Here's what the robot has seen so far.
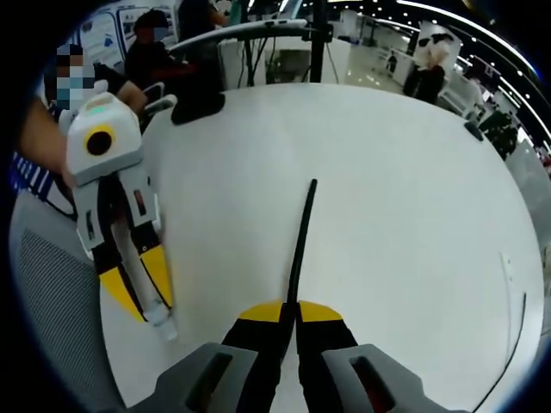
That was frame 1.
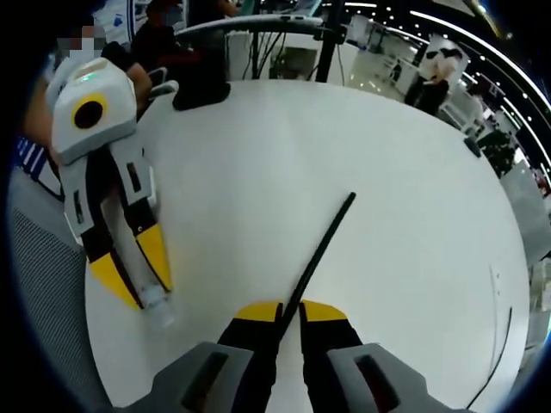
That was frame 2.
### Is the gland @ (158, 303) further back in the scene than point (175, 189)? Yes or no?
no

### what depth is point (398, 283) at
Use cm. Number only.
13.4

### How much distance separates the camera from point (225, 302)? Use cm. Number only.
11.7

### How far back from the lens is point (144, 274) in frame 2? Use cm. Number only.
11.5

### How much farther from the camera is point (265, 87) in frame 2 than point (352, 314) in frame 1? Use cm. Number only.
15.1

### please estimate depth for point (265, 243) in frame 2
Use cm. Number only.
14.2

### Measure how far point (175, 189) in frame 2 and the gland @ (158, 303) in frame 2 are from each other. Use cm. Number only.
10.7

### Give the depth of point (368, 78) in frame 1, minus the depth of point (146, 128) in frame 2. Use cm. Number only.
221.8

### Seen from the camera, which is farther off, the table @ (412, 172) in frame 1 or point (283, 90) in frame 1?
point (283, 90) in frame 1

